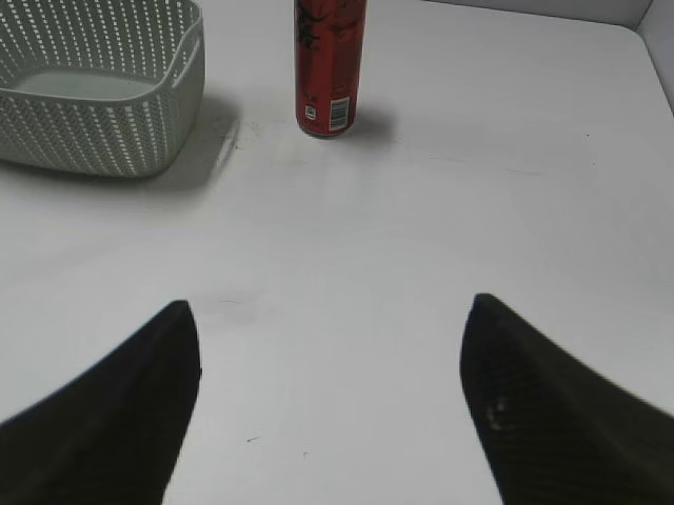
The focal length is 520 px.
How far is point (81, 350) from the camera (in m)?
0.326
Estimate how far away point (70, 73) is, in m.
0.495
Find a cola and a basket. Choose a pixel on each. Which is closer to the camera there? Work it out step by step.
Cola: pixel (332, 64), depth ≈ 40.4 cm
Basket: pixel (105, 91), depth ≈ 48.7 cm
Compare the depths: 40.4 < 48.7
Answer: cola
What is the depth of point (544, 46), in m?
0.572
